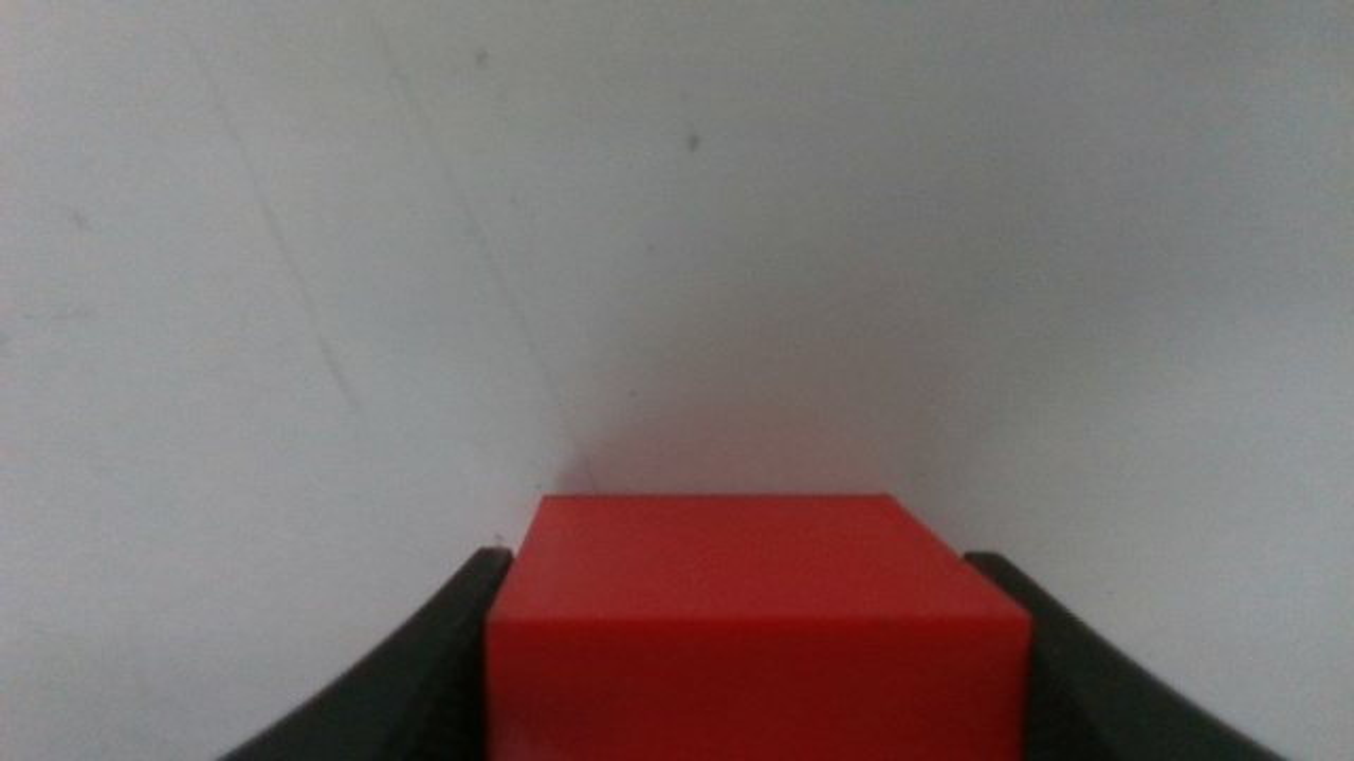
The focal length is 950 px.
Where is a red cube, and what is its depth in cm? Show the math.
Position in the image: (726, 626)
Edge pixels: (487, 628), (1029, 628)
Size in the image = 1029 - 487 = 542 px
Physical size ≈ 5.3 cm
Depth = focal length × physical size / size in the image = 950 × 5.3 / 542 = 9.3 cm
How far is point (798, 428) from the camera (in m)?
0.136
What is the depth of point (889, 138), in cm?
12.9
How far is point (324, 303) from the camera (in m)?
0.131
